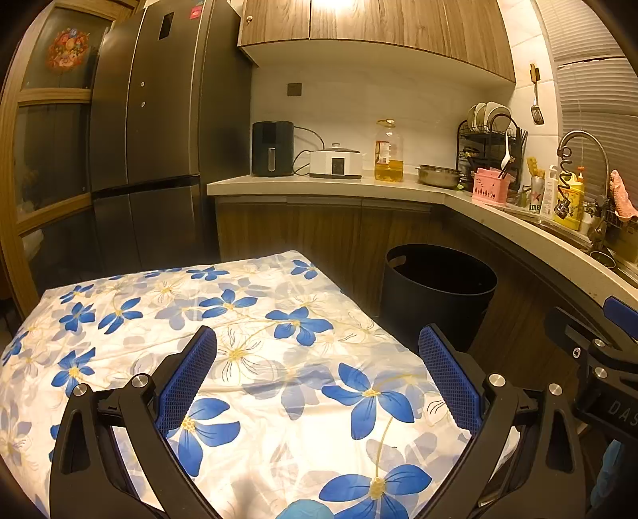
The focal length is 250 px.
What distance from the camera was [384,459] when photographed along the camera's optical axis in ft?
0.567

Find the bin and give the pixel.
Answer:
(437, 288)

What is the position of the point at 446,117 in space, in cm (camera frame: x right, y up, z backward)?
(81.5, 90.3, -120.3)

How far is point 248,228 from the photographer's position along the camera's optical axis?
99.9 cm

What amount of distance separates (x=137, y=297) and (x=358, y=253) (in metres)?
0.822

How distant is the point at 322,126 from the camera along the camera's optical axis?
1299mm

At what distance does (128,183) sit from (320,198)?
85.0 cm

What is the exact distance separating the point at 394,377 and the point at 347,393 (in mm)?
64

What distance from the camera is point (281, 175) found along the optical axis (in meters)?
1.186

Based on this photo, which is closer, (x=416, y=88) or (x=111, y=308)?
(x=111, y=308)

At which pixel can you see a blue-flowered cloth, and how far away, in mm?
(223, 351), 291 mm

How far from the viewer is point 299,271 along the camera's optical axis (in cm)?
56.3

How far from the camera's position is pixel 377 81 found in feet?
3.815

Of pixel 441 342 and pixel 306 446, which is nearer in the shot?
pixel 441 342

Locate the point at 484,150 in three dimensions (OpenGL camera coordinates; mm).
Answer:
(995, 658, -1108)

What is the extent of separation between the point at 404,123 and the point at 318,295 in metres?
1.301

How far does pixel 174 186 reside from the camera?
809 mm

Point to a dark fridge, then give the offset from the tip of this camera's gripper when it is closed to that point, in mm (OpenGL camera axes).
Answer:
(152, 132), offset (-656, 546, -587)

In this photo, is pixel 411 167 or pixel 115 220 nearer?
pixel 115 220

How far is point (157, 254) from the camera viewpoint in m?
0.926
